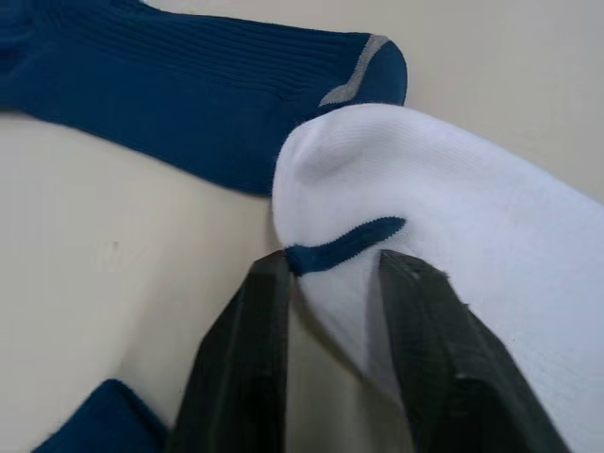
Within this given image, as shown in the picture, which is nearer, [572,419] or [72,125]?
[572,419]

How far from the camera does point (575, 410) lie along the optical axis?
0.080 meters

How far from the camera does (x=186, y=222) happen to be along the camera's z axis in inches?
4.65

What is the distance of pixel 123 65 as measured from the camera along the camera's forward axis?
156 millimetres

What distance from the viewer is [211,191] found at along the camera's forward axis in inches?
4.89

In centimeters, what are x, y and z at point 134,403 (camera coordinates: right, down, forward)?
(-4.0, 4.2, 9.0)

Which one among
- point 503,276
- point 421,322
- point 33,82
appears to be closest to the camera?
point 421,322

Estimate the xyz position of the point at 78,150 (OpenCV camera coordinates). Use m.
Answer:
(-0.080, -0.028, 0.135)

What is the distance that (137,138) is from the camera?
0.447ft

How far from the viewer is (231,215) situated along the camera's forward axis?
0.389 feet

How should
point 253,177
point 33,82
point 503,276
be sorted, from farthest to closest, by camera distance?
point 33,82 > point 253,177 > point 503,276

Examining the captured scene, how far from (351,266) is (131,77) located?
0.120m

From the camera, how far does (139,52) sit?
16.0cm

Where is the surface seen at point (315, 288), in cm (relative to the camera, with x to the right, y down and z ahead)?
(0.4, 1.6, 9.7)

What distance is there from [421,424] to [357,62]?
12.7 cm

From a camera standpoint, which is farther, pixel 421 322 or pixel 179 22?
pixel 179 22

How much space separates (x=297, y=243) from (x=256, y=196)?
0.027 metres

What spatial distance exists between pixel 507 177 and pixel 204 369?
9.9cm

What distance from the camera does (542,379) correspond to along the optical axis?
0.083m

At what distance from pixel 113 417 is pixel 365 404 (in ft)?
0.193

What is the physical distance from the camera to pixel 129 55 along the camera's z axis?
0.524ft
